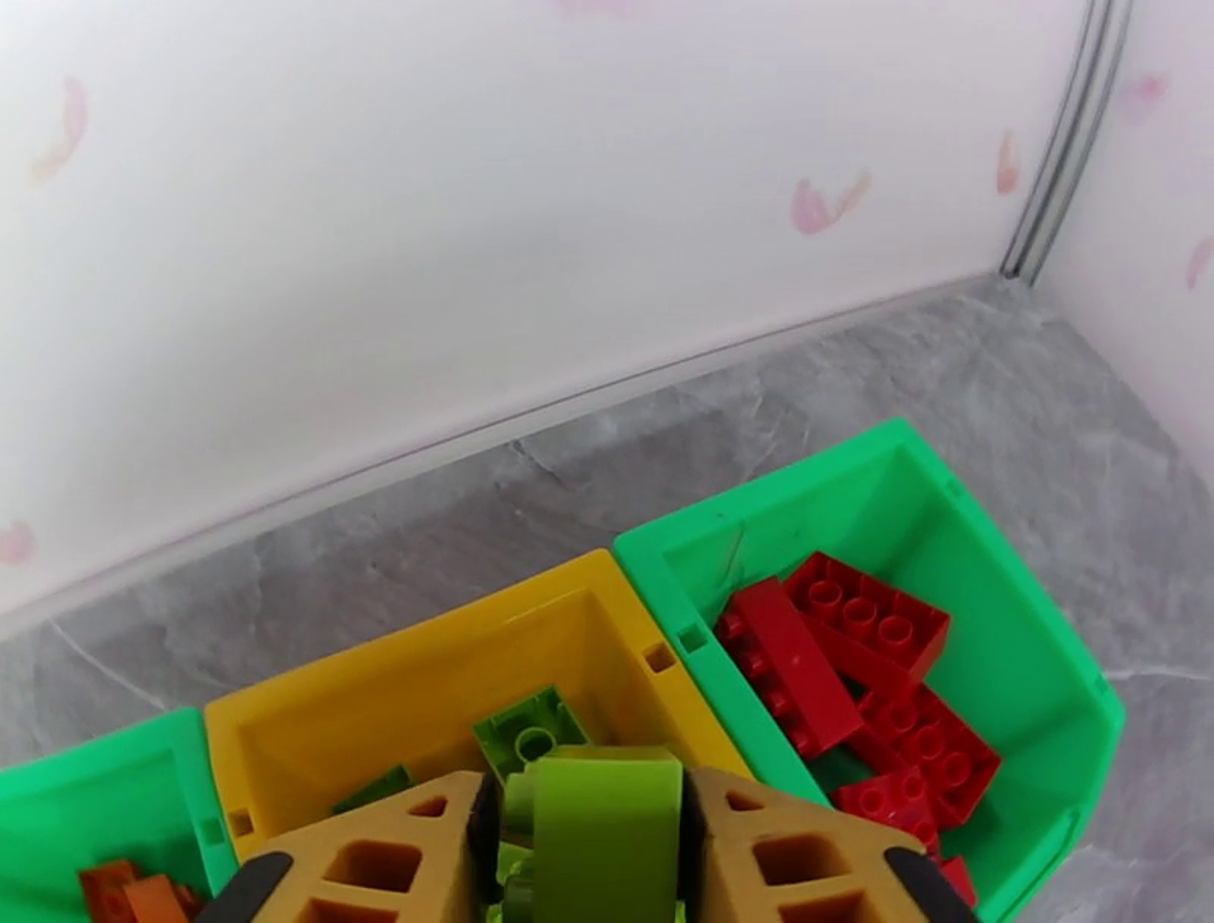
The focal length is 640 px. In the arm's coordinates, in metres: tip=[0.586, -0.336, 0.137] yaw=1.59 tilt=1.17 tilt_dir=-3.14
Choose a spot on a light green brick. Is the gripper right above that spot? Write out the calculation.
Light green brick: pixel (601, 828)
Spot straight below the gripper: (603, 791)
Gap right in the picture ~ -0.001 m
Gap up in the picture ~ -0.008 m
Picture right, in the arm's axes = (cos(yaw), sin(yaw)) = (cos(1.59), sin(1.59)) = (-0.019, 1.000)
Picture up, in the arm's axes = (-sin(yaw), cos(yaw)) = (-1.000, -0.019)
Move = gap right * picture right + gap up * picture up = -0.001 * (-0.019, 1.000) + (-0.008) * (-1.000, -0.019) = (0.008, -0.001) m
Target = tip + move = (0.586, -0.336) + (0.008, -0.001) = (0.594, -0.337) m
Distance to move = sqrt(0.008**2 + (-0.001)**2) = 0.008 m
Lined up (within 0.02 m)? 0.008 < 0.02, so yes
